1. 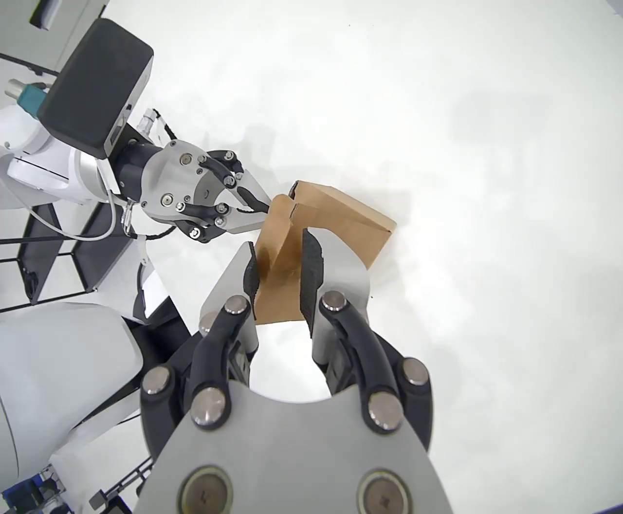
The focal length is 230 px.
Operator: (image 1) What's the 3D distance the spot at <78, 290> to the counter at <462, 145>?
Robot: Estimated: 2273 mm.
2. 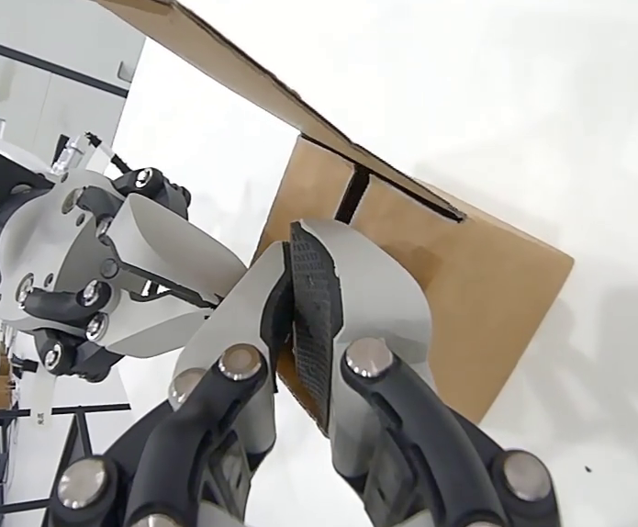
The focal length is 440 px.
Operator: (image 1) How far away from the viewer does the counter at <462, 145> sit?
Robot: I'd estimate 202 mm.
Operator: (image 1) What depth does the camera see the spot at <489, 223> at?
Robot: Approximately 200 mm.
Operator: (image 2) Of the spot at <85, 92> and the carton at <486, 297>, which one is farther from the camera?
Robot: It's the spot at <85, 92>.
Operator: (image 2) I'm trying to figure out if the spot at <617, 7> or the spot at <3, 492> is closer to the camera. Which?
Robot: That's the spot at <617, 7>.
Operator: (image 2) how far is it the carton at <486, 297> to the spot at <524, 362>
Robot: Around 55 mm.
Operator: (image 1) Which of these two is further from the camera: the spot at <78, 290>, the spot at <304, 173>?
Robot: The spot at <78, 290> is deeper.
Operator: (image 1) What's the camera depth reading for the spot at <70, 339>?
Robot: I'd estimate 337 mm.
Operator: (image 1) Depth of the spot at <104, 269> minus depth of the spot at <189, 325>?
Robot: The spot at <104, 269> sits 1020 mm further back.
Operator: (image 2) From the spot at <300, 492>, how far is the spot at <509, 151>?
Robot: roughly 216 mm
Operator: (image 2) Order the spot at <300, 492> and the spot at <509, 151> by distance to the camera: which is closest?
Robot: The spot at <509, 151> is nearer the lens.
